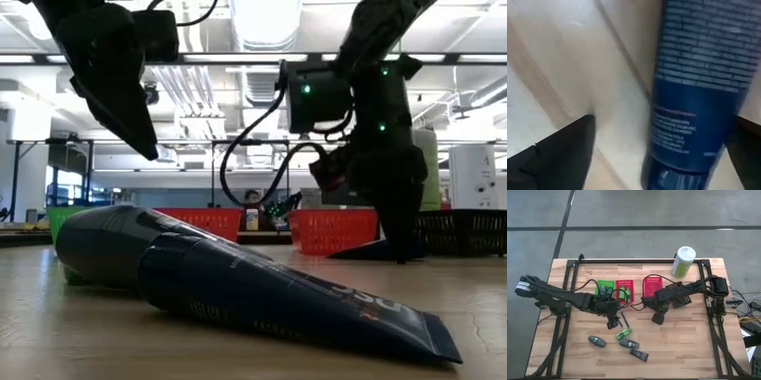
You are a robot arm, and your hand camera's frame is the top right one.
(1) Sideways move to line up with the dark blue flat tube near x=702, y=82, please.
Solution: Right: 1.0 cm.
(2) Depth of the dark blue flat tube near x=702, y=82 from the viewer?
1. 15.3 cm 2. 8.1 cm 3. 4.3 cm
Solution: 2
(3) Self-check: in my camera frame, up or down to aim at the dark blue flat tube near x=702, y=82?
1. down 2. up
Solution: 2
